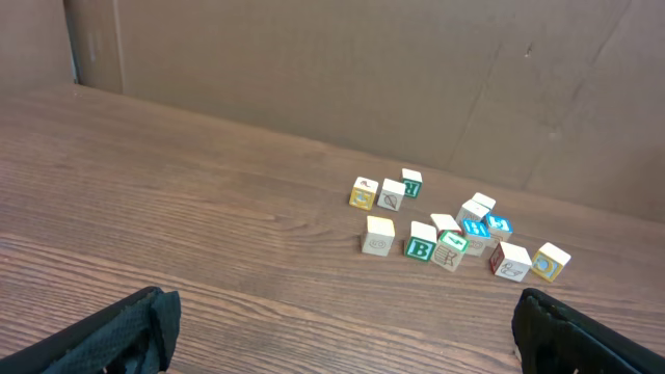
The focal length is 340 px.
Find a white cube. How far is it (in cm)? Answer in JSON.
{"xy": [509, 260], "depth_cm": 37.9}
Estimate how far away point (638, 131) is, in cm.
55.3
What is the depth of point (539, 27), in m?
0.503
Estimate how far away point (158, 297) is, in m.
0.089
